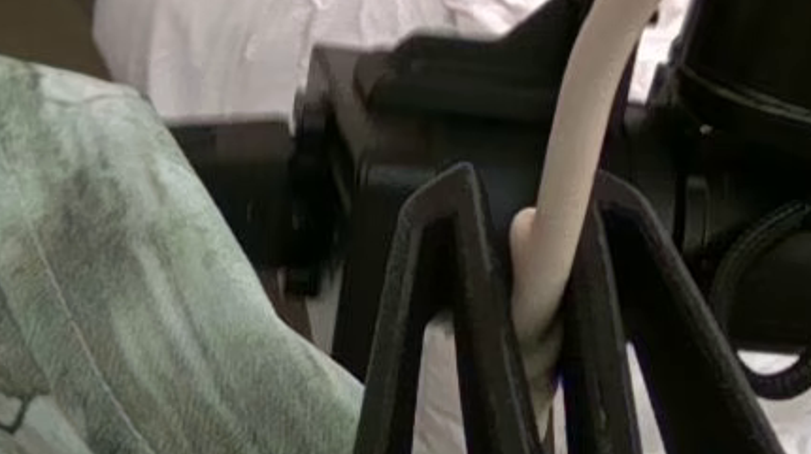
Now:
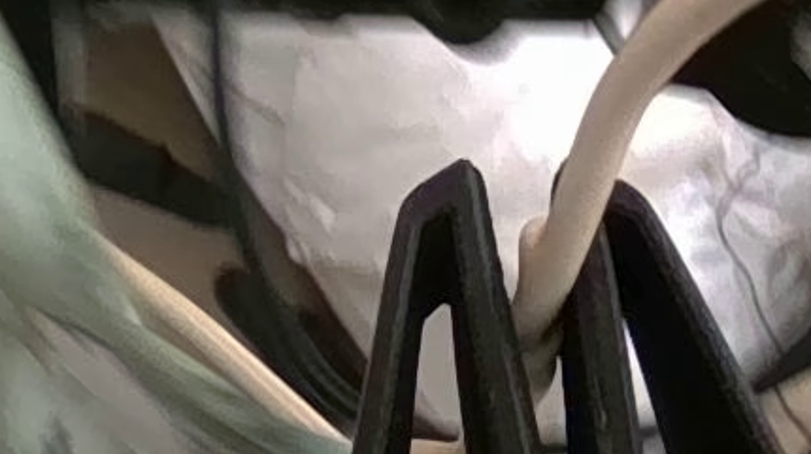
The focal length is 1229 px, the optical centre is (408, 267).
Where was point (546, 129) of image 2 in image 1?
hidden
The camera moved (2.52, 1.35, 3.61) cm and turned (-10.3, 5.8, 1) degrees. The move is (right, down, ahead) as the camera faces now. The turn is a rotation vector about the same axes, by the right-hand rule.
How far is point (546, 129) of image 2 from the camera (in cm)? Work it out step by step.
In image 1: hidden, so can't triangulate
Estimated depth ≈ 127.0 cm
